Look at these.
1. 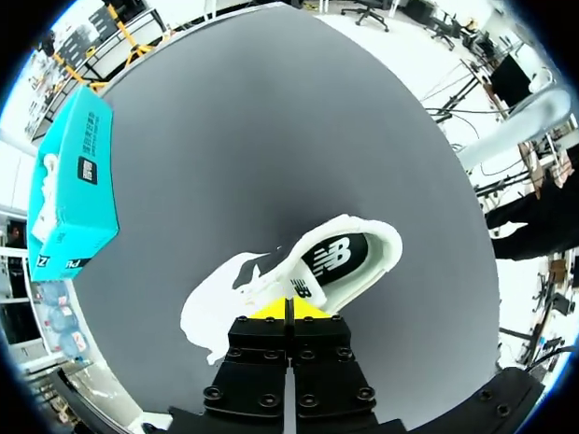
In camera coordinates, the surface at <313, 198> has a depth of 285 millimetres.
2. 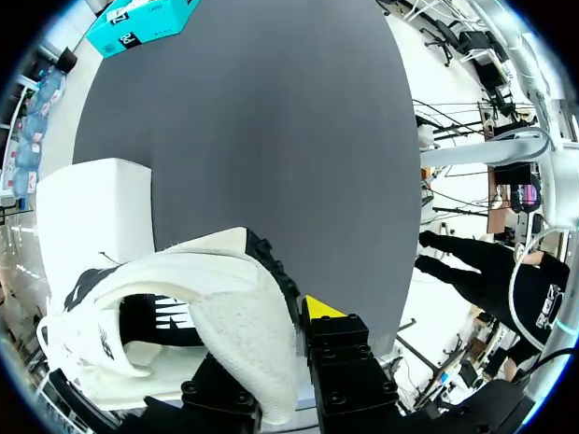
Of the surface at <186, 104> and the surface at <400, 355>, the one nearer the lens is the surface at <186, 104>.
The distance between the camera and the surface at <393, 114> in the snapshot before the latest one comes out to 313 millimetres.
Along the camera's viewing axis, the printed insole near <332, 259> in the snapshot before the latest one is 228 millimetres out.
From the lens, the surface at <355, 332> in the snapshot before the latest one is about 253 millimetres away.
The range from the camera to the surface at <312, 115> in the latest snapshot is 391 millimetres.
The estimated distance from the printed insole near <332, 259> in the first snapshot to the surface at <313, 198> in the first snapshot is 98 millimetres.
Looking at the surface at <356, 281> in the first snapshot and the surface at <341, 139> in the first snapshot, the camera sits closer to the surface at <356, 281> in the first snapshot.
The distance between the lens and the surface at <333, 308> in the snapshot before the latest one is 177 millimetres.
